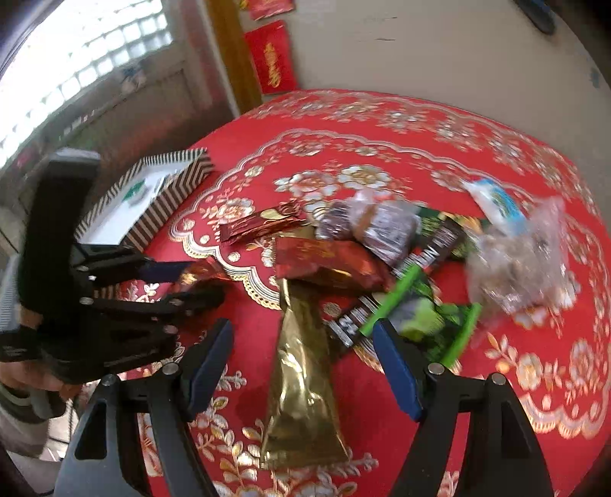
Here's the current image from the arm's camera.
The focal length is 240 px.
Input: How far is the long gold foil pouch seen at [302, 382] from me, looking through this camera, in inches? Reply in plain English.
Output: From where the picture was taken, the long gold foil pouch seen at [302, 382] is about 4.4in away.
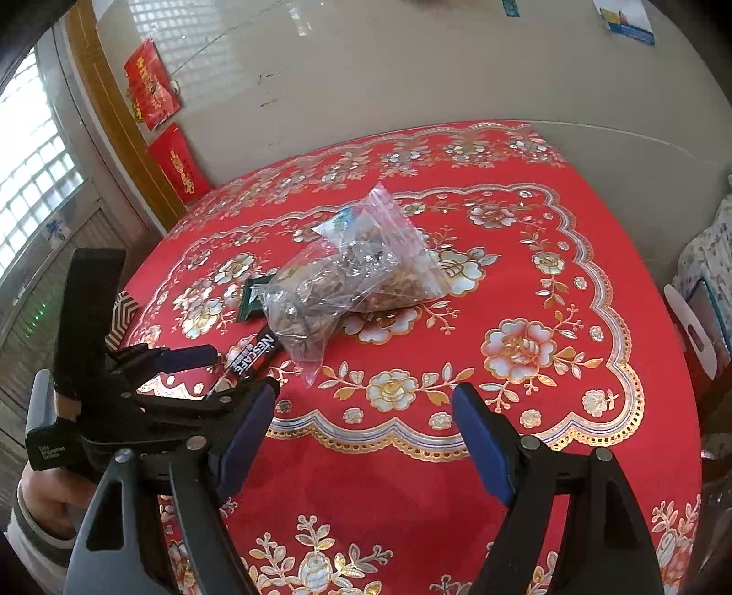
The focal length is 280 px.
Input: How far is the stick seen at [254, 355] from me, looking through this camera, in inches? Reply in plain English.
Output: From where the picture was taken, the stick seen at [254, 355] is about 8.0in away.
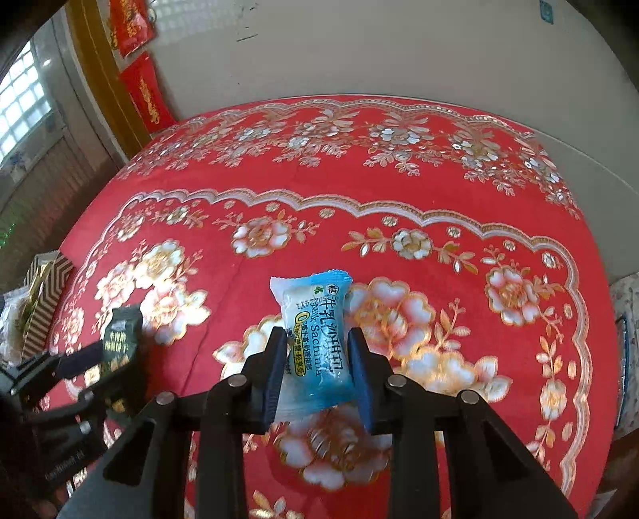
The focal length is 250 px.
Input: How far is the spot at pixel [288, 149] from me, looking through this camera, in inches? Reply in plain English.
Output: From where the picture was taken, the spot at pixel [288, 149] is about 10.6in away.
